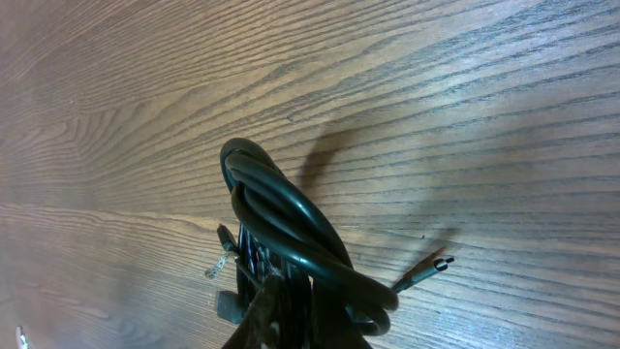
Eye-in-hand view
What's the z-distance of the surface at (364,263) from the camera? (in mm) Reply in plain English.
The estimated depth of the surface at (364,263) from the camera is 222 millimetres.
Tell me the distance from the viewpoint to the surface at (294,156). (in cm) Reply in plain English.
Measured from the camera, the surface at (294,156) is 23.6 centimetres away.
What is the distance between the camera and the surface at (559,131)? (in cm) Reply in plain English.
Measured from the camera, the surface at (559,131) is 15.2 centimetres away.
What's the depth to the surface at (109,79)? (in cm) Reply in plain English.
The z-distance from the camera to the surface at (109,79) is 34.4 centimetres.
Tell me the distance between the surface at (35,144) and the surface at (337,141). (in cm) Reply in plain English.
The surface at (35,144) and the surface at (337,141) are 52.3 centimetres apart.
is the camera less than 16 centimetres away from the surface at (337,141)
no
